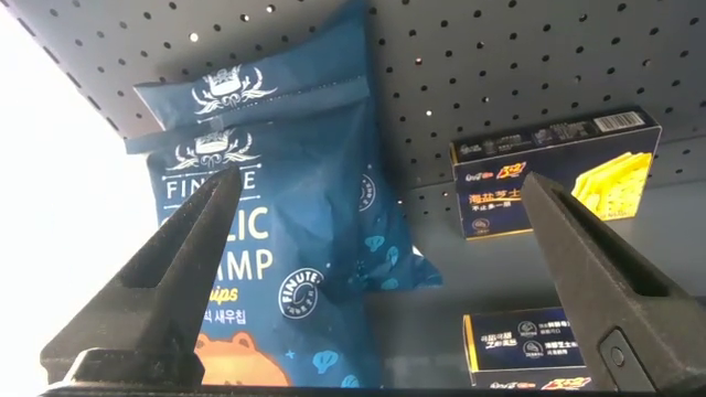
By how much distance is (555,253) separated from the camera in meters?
0.102

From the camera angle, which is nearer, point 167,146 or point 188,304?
point 188,304

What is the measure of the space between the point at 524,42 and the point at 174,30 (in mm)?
280

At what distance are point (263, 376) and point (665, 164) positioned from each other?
0.407m

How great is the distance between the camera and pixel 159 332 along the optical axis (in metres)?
0.072

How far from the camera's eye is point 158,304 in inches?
2.85

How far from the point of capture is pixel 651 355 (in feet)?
0.225

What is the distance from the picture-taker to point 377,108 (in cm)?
33.8

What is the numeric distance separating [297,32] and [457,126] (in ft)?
0.544

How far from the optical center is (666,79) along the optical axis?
30.3 cm

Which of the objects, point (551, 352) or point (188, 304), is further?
point (551, 352)

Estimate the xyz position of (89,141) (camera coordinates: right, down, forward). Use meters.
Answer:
(-0.280, -0.066, 0.381)

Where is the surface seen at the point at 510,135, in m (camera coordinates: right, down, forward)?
(0.143, -0.064, 0.339)

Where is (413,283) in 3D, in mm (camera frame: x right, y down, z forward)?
(58, 80, 368)

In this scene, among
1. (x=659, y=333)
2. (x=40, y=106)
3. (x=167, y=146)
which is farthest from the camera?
(x=40, y=106)

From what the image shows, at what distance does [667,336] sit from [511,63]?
0.284m

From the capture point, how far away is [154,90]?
288 millimetres

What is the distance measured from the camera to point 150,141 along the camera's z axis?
0.278m

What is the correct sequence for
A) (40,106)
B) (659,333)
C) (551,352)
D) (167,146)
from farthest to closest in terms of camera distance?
(40,106)
(167,146)
(551,352)
(659,333)

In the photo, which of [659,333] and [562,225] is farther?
[562,225]

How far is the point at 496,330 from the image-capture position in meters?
0.210

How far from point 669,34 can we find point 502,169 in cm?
15.2

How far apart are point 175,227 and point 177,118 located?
22.8cm
